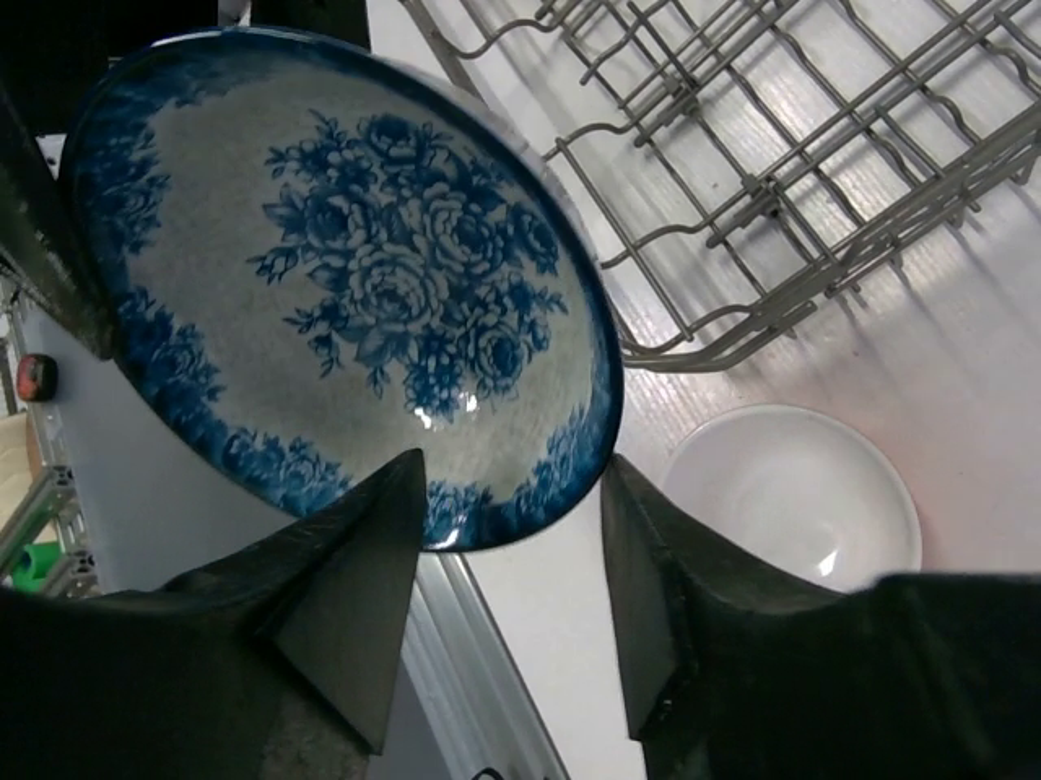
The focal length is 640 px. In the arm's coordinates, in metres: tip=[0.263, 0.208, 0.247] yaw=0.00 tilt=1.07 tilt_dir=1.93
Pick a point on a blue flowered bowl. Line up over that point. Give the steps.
Blue flowered bowl: at (348, 283)
Where the gripper would land: (511, 465)
Gap right in the image ≈ -0.030 m
Gap up in the image ≈ 0.042 m
Image right, in the arm's axes = (cos(yaw), sin(yaw)) = (cos(0.00), sin(0.00)) = (1.000, 0.000)
Image up, in the arm's axes = (-sin(yaw), cos(yaw)) = (0.000, 1.000)
Move = gap right · image right + gap up · image up = -0.030 · (1.000, 0.000) + 0.042 · (0.000, 1.000) = (-0.030, 0.042) m
New position = tip + move = (0.263, 0.208) + (-0.030, 0.042) = (0.233, 0.250) m
Length of the move = √((-0.030)² + 0.042²) = 0.052 m
Lined up before the move (within 0.02 m)? 0.052 ≥ 0.02, so no
